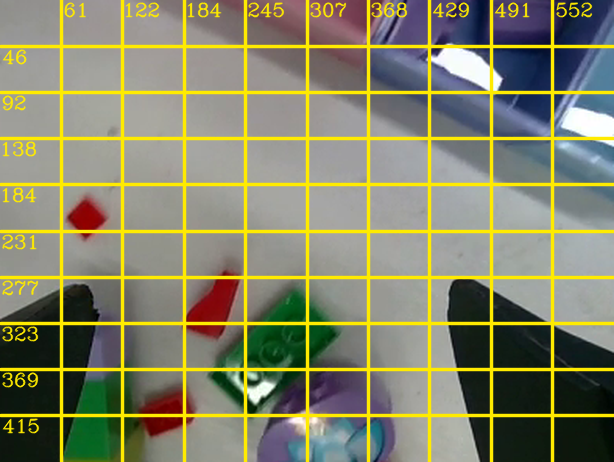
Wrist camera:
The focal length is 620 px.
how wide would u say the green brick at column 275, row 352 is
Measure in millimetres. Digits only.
33
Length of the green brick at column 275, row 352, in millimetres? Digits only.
63
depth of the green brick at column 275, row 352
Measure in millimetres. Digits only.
307
